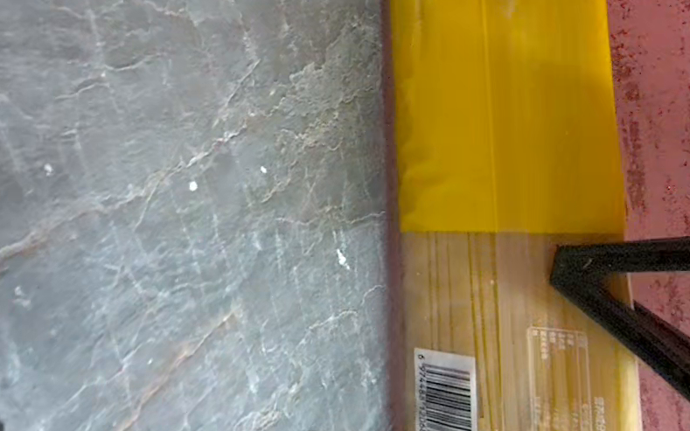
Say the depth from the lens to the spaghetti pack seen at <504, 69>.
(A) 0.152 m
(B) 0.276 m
B
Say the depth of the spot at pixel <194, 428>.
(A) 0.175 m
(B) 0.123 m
A
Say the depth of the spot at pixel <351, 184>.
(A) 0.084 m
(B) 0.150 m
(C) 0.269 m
C
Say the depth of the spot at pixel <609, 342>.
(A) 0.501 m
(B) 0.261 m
B
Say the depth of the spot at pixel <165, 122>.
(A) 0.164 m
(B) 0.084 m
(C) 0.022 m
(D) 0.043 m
A
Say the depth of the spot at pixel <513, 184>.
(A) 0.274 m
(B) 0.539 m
A
